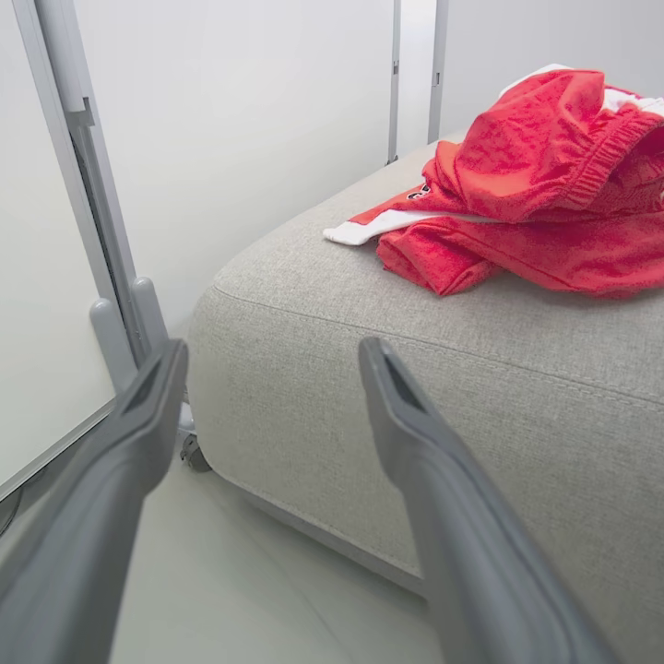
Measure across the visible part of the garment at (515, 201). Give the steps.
Actual span ≈ 13.7 cm
Edges: (515, 272), (517, 81)
Apparent span = √((517 − 515)² + (272 − 81)²) = 191 px
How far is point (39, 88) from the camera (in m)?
0.52
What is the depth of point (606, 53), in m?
1.04
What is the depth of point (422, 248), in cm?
34.0
